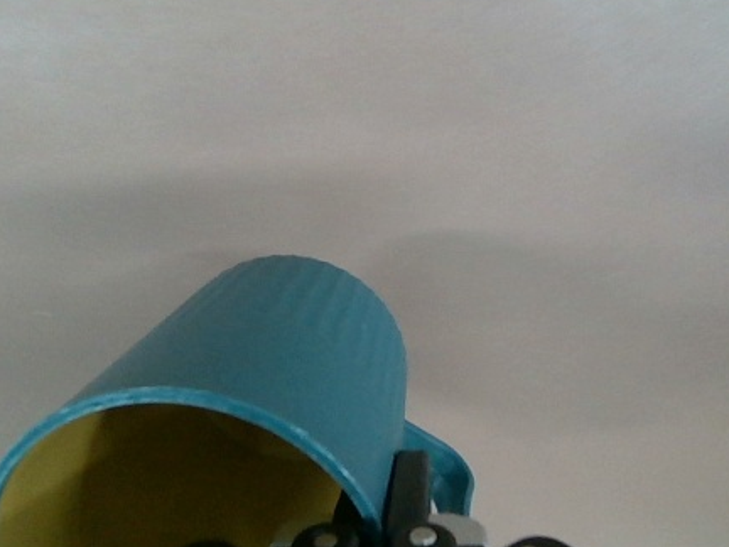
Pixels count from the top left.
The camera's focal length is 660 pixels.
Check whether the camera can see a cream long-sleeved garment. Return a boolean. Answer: False
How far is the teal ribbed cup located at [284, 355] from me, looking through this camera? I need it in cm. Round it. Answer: 14cm.
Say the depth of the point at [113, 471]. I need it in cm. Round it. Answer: 18cm.
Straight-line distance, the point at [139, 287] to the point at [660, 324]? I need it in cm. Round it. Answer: 23cm.
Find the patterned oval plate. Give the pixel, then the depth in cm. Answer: Not in frame.
